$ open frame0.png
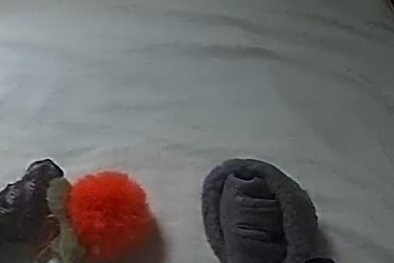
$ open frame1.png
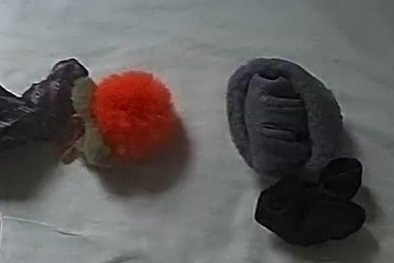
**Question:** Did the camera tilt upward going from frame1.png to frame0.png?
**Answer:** yes

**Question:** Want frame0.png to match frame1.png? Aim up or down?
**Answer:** down

